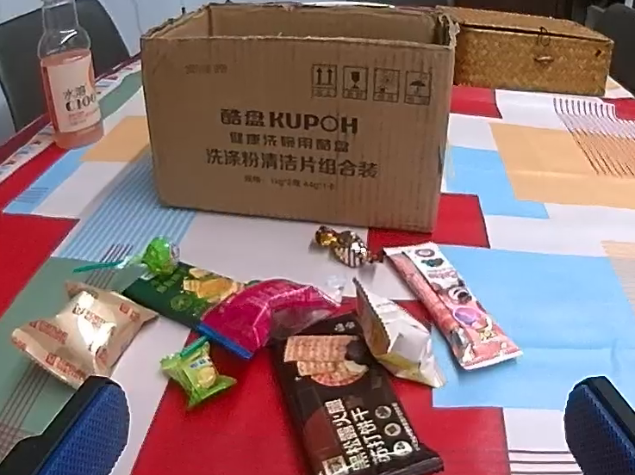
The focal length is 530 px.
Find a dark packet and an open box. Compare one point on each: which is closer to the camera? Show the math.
Dark packet: at (353, 413), depth ≈ 25.4 cm
Open box: at (297, 138), depth ≈ 38.5 cm
Comparison: 25.4 < 38.5
Closer to the camera: dark packet
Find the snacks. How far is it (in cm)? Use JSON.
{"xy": [254, 327], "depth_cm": 27.1}
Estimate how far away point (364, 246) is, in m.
0.377
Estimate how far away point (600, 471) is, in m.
0.087
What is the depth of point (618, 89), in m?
0.786
